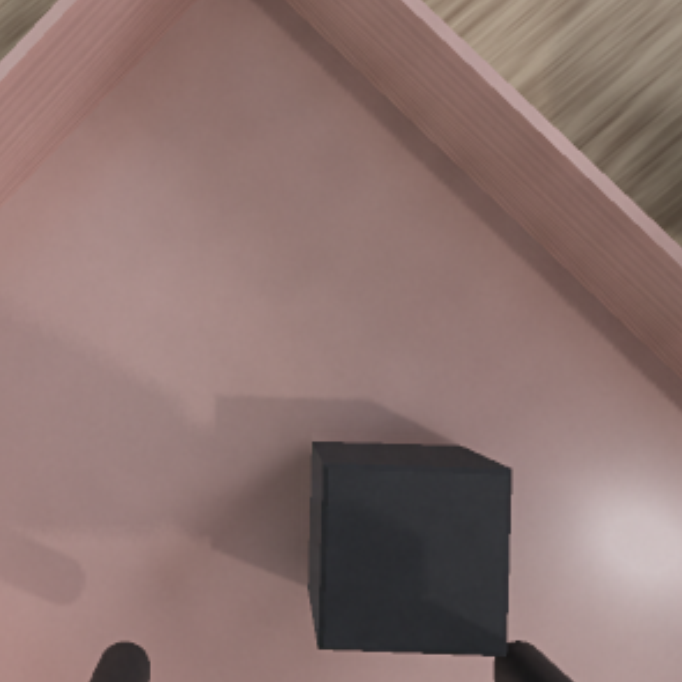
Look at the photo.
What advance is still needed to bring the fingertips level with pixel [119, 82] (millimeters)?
The approach depth from the fingertips to pixel [119, 82] is about 31 millimeters.
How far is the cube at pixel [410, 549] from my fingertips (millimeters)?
The distance separating the cube at pixel [410, 549] from the fingertips is 37 millimeters.
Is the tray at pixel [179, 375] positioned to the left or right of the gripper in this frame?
Aligning the TCP with the tray at pixel [179, 375] requires a shift to the left.
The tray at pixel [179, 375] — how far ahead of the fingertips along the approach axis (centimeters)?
Moving straight along its axis, the tool tip reaches the level of the tray at pixel [179, 375] after 3.2 centimeters.
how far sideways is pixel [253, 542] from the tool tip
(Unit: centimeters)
The left/right gap between the gripper fingers and pixel [253, 542] measures 1.5 centimeters left.
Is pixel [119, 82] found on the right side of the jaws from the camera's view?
No
